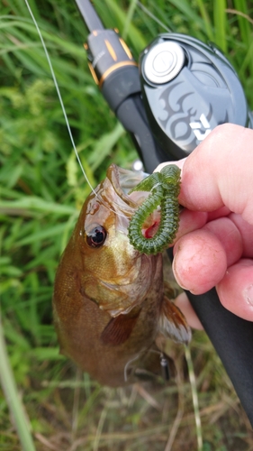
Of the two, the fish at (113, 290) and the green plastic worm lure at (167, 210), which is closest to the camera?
green plastic worm lure
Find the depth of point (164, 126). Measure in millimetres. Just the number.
295
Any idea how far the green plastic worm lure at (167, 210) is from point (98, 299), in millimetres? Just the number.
83
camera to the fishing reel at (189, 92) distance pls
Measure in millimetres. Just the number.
294
